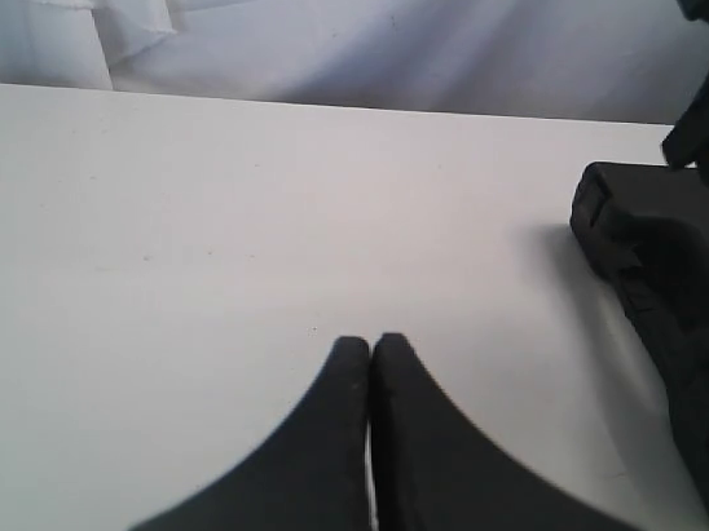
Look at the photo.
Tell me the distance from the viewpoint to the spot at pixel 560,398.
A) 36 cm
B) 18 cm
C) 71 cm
A
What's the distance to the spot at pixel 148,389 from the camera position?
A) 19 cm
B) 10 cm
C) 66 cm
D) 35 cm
D
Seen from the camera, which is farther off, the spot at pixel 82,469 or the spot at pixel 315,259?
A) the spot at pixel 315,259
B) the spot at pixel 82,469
A
